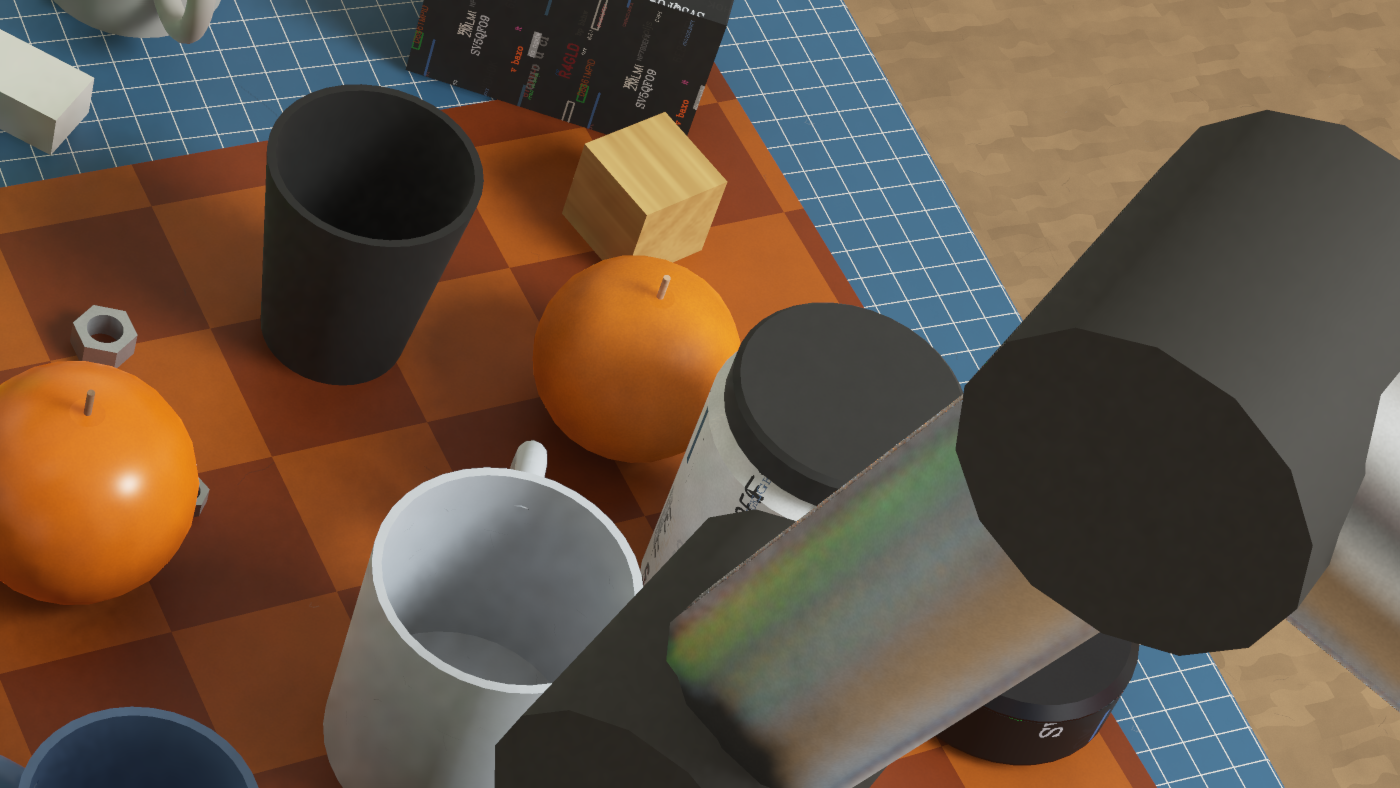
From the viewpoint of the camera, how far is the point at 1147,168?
2.52 m

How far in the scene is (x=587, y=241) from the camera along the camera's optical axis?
125.8 centimetres

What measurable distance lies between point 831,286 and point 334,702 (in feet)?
0.96

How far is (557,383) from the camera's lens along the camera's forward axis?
1160 mm

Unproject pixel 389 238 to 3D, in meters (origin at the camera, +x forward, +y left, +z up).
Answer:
(1.197, 0.110, 0.055)

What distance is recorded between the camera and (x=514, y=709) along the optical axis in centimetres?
101.8

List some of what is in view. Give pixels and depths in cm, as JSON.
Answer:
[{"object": "cube", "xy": [644, 192], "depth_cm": 122.8}, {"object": "nut", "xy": [103, 325], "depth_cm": 117.0}]

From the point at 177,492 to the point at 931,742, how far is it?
0.27 m

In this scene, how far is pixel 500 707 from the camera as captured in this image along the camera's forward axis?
1.02 metres

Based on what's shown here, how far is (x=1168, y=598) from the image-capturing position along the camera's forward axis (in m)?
0.72

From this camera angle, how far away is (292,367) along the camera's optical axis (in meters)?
1.18

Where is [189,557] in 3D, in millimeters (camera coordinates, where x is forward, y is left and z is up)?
(1123, 169, -54)

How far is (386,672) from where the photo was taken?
1029mm

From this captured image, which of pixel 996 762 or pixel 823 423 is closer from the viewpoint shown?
pixel 823 423

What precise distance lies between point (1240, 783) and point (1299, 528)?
50.8 cm

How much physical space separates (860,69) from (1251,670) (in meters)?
0.98

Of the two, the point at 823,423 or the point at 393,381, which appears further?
the point at 393,381

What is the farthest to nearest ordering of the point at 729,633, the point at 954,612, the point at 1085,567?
1. the point at 729,633
2. the point at 954,612
3. the point at 1085,567
